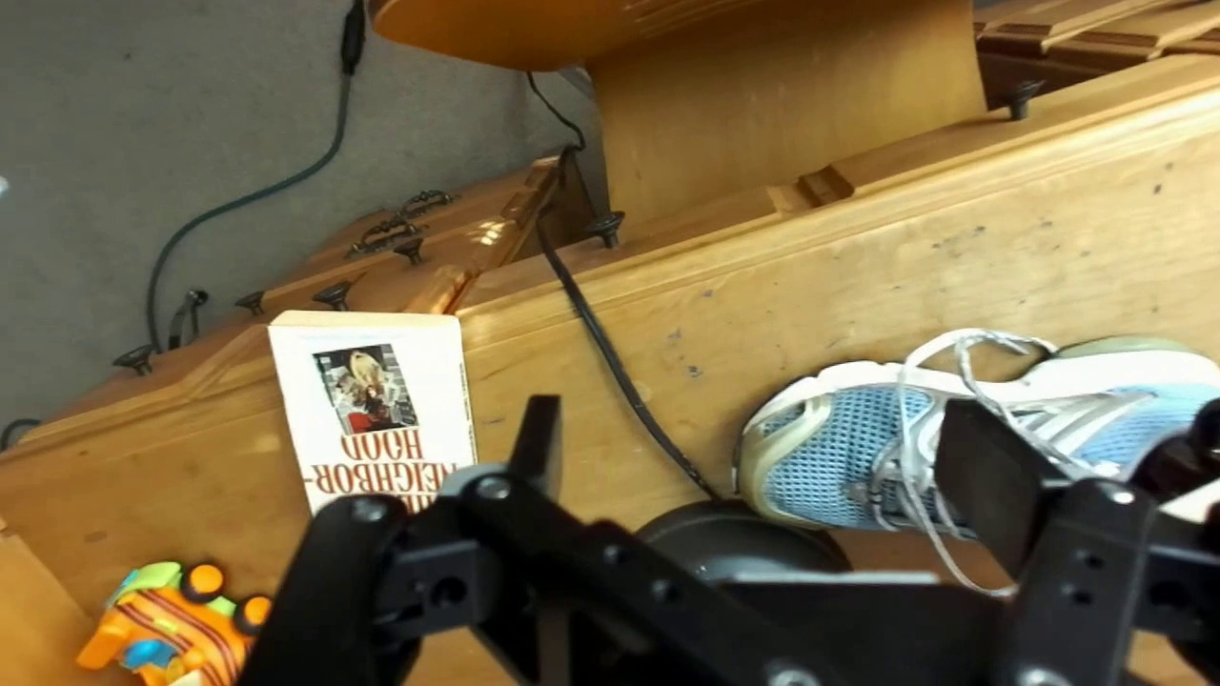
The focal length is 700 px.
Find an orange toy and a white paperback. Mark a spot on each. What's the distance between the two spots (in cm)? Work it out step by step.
Orange toy: pixel (175, 632), depth: about 47.5 cm
White paperback: pixel (370, 365), depth: about 40.5 cm
Gap across the image: about 24.0 cm
Depth gap = 47.5 - 40.5 = 7.0 cm
Total distance = sqrt(gap across the image^2 + depth gap^2) = sqrt(24.0^2 + 7.0^2) = 25.0 cm
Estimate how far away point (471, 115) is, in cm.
109.9
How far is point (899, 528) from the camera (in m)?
0.371
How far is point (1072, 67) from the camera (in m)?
0.603
